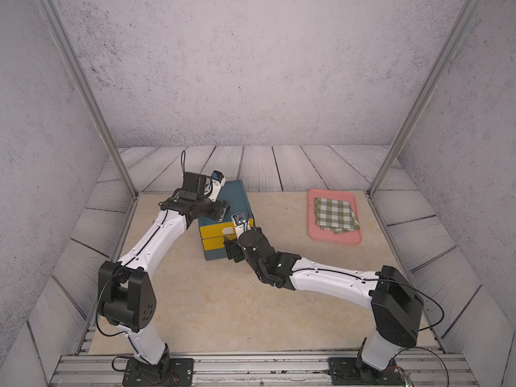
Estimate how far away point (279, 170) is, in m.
1.180
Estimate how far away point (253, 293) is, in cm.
91.0
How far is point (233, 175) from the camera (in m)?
1.197
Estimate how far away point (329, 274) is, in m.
0.534
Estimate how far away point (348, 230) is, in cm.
107.9
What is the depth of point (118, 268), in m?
0.473
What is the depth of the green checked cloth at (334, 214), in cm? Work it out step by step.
True span ≈ 17.7 cm
Edges: (314, 214), (354, 214)
Apparent span = 354 − 314 = 40 px
Focal length ≈ 250 px
Distance from the camera = focal length × true span / apparent span = 250 × 17.7 / 40 = 110.6 cm
